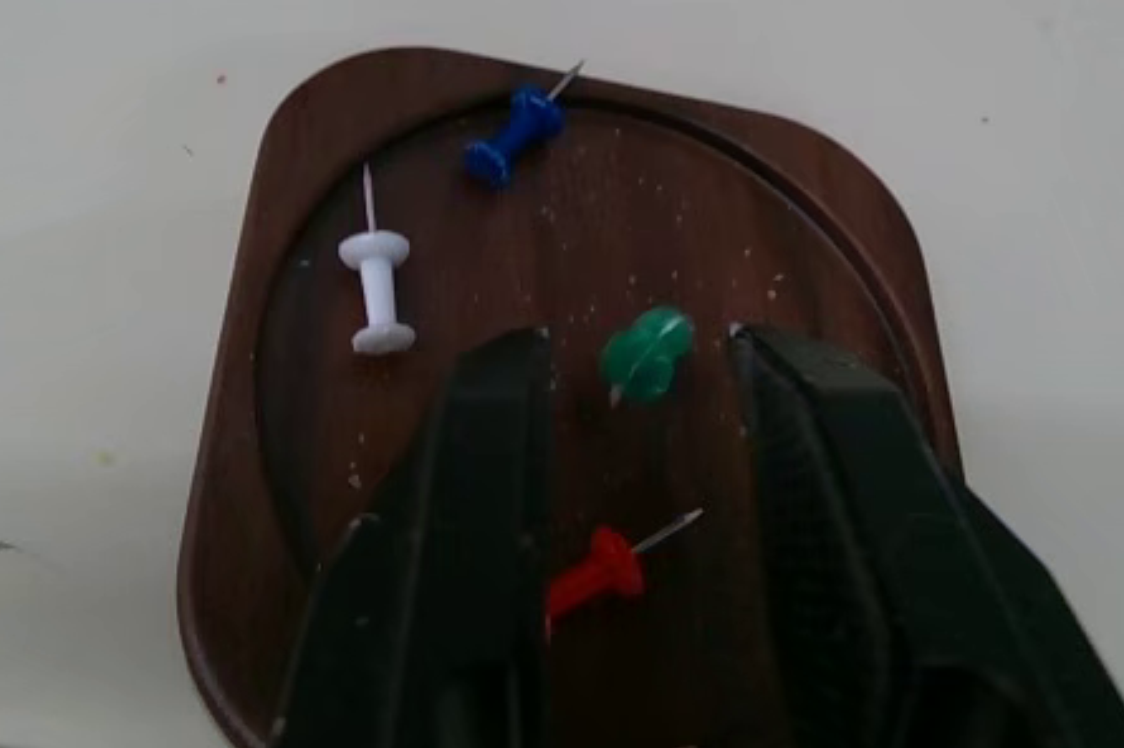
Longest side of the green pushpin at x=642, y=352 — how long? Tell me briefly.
The physical length of the green pushpin at x=642, y=352 comes to roughly 0.014 m.
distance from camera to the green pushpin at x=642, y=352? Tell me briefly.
The green pushpin at x=642, y=352 has a depth from the camera of 0.123 m.
